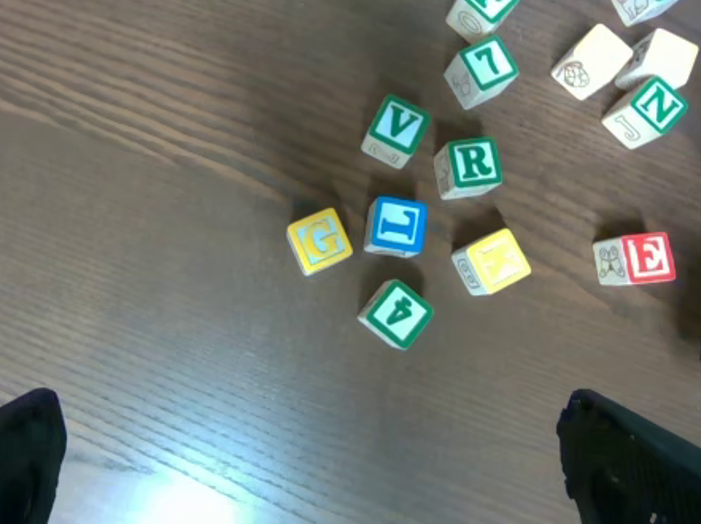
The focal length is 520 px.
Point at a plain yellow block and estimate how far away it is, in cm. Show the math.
Pixel: (493, 262)
Opposite edges: (461, 280), (519, 248)
Apparent size = √((519 − 461)² + (280 − 248)²) = 66 px
Physical size ≈ 4.0 cm
Distance = focal length × physical size / apparent size = 520 × 4.0 / 66 = 31.5 cm
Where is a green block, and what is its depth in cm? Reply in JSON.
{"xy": [482, 2], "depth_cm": 32.8}
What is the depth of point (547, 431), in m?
0.323
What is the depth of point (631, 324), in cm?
33.5
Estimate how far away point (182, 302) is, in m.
0.324
